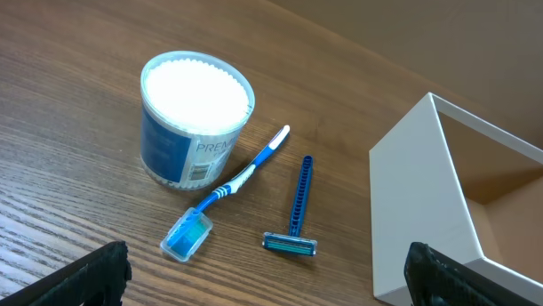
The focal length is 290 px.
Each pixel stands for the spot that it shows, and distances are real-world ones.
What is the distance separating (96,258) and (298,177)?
0.764 feet

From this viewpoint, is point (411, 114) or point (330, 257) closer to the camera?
point (330, 257)

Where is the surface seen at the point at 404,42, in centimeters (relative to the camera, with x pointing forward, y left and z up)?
(56.6, -26.2, 21.8)

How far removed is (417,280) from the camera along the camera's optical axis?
3.46 inches

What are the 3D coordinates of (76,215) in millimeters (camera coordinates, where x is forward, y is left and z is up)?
(199, 136, -44)

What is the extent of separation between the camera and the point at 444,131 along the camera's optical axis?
32.2 centimetres

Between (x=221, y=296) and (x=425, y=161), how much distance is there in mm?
207

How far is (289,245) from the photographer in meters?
0.235

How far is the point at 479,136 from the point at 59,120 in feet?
1.379

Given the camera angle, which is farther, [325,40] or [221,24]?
[325,40]

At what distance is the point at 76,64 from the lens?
0.924ft

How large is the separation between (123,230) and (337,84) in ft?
1.179

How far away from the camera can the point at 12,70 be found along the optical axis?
0.251 m

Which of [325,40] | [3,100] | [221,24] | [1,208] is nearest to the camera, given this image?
[1,208]

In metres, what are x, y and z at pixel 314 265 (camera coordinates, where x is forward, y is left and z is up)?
(0.244, -0.036, -0.095)

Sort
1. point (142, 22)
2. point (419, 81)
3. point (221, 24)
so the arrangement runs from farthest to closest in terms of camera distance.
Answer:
1. point (419, 81)
2. point (221, 24)
3. point (142, 22)

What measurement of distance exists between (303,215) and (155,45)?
10.35 inches

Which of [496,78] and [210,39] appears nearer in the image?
[210,39]

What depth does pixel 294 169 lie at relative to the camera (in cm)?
30.3

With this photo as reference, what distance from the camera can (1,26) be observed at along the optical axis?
276 mm

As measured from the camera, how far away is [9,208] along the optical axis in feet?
0.613

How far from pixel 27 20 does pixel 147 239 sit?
27.1 cm

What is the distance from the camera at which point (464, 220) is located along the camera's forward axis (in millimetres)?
204
